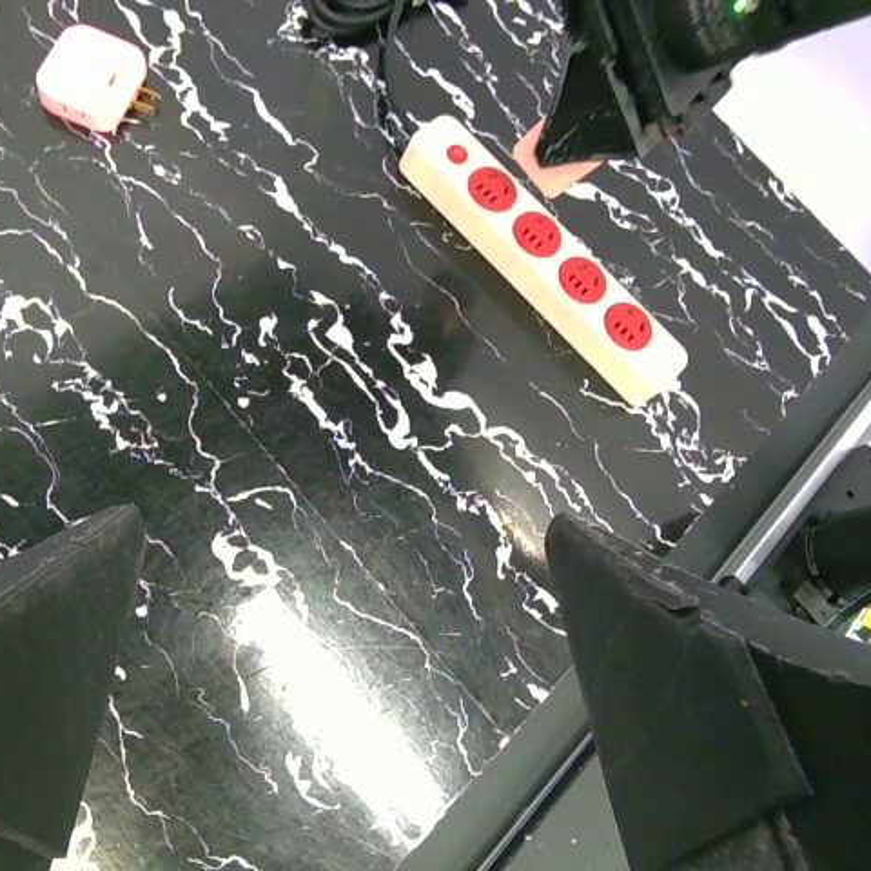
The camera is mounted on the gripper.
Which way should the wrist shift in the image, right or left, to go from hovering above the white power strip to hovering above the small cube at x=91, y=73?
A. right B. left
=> B. left
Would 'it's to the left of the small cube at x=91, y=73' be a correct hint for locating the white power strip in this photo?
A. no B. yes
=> A. no
